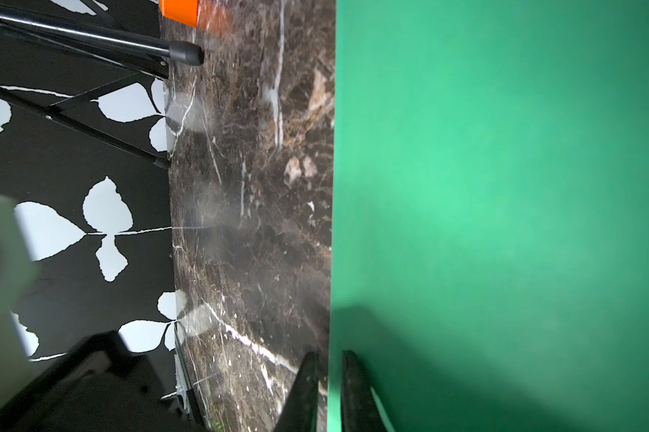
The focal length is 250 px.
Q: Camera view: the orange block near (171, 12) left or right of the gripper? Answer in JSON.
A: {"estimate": "left"}
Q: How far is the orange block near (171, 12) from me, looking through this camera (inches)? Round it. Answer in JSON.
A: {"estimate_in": 9}
